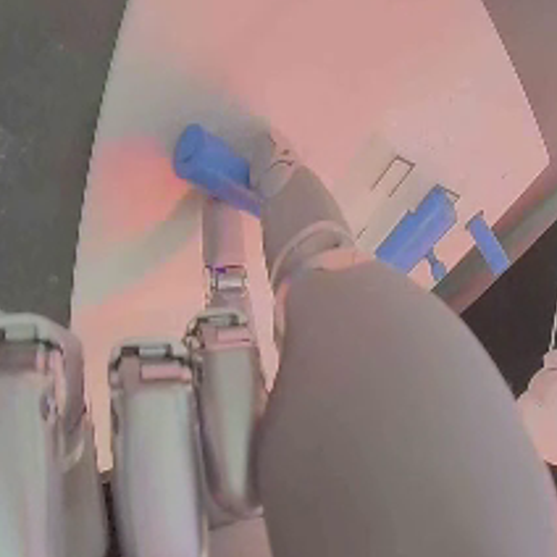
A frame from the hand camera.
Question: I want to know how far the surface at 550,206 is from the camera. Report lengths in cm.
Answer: 45.7 centimeters

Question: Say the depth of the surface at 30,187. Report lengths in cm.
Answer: 9.6 centimeters

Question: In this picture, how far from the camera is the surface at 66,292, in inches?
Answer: 5.3 inches

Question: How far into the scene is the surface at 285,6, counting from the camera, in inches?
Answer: 3.6 inches

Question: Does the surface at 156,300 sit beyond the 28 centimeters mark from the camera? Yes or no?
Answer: no

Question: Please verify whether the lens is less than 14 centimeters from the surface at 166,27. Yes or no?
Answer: yes

